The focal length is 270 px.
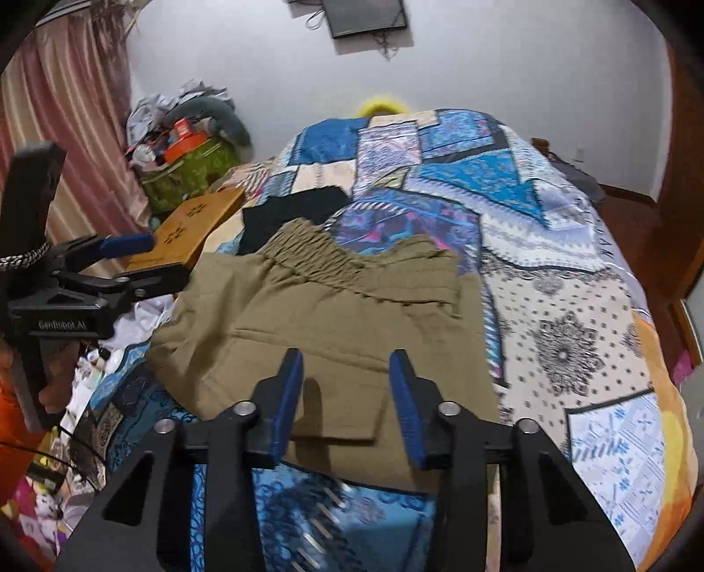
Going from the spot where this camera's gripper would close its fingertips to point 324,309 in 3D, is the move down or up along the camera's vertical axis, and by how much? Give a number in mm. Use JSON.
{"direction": "up", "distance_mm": 25}

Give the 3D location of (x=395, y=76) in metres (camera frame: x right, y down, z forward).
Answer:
(0.272, -1.139, 1.086)

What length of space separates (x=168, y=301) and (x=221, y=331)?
464mm

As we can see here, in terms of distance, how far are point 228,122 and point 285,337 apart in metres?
1.723

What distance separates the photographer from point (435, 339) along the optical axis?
155mm

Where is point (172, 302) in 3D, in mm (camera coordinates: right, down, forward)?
(-398, 25, 539)

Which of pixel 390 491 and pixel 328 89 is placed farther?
pixel 328 89

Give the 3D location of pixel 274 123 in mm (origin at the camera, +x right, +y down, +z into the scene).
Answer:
(-436, -1052, 1422)

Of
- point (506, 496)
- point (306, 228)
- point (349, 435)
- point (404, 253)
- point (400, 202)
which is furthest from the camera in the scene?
point (400, 202)

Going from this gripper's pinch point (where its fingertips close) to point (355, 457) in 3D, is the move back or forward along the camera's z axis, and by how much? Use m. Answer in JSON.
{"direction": "back", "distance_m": 0.021}

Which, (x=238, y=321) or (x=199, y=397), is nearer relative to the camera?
(x=199, y=397)

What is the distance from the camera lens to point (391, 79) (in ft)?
3.622

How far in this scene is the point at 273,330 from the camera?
177 mm

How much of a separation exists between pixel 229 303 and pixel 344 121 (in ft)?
2.544

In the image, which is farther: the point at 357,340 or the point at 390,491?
the point at 357,340

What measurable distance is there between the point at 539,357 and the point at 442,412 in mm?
224

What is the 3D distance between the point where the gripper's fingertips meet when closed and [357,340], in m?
0.030

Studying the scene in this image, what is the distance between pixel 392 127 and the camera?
66.6 cm

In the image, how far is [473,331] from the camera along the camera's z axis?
0.528ft

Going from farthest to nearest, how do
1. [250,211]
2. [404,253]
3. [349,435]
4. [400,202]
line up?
[250,211]
[400,202]
[404,253]
[349,435]

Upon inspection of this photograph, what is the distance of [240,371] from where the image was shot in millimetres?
155

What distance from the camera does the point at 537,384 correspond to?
18.7 cm

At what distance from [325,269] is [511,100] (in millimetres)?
1578

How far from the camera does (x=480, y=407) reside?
117 mm

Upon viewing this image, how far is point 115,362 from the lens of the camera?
1.237 ft

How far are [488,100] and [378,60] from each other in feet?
2.059

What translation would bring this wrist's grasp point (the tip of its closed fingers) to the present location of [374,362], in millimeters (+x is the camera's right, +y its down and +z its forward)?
(15, 1, 12)
